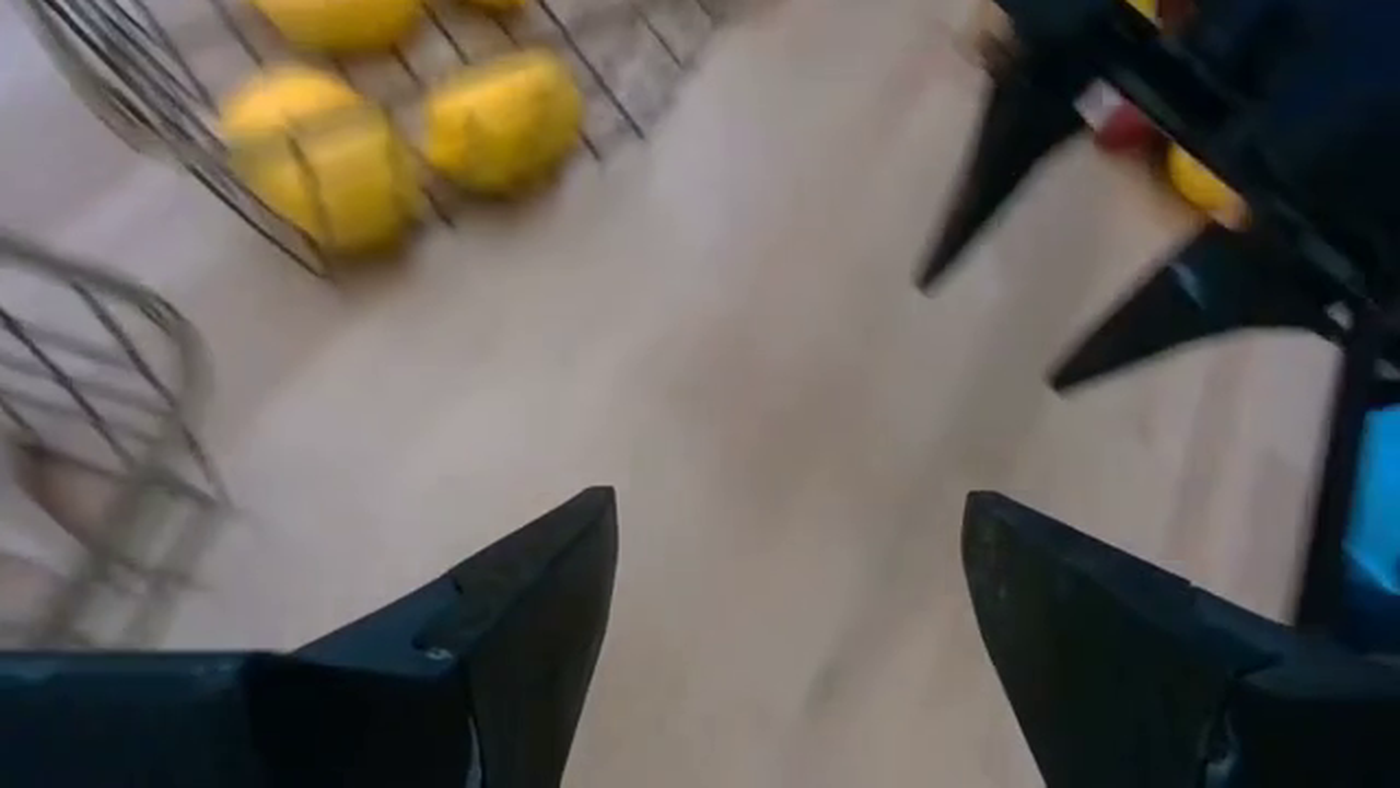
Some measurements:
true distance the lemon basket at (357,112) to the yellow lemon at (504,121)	52 millimeters
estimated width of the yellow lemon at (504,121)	67 millimeters
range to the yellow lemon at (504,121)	273 millimeters
